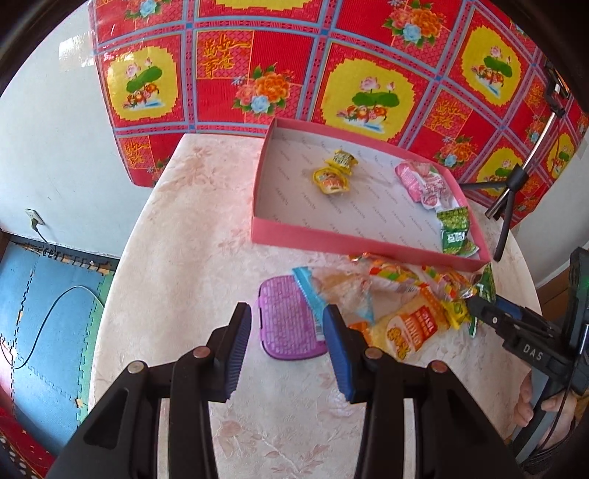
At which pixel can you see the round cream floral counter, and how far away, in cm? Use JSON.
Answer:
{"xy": [191, 258], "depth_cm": 16.8}

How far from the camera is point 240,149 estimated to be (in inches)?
9.87

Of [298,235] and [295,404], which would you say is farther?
[298,235]

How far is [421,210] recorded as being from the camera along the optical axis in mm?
248

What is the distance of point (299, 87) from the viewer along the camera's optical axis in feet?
0.694

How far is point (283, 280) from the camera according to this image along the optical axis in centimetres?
15.5

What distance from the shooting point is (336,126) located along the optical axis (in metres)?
0.253

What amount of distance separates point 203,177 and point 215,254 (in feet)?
0.313

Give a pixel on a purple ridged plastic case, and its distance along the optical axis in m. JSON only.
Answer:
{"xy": [287, 324], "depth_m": 0.139}

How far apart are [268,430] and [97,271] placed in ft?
3.072

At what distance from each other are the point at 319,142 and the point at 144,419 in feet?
1.021

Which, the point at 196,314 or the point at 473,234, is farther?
the point at 473,234

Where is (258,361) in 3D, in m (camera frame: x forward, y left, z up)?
(0.138, 0.018, -0.074)

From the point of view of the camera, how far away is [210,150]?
0.788 ft

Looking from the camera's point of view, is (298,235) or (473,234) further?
(473,234)

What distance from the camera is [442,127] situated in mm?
222

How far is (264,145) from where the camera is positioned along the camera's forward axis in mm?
213

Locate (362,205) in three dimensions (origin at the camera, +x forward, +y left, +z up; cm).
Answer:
(22.9, -8.3, 5.0)

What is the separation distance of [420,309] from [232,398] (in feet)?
0.507
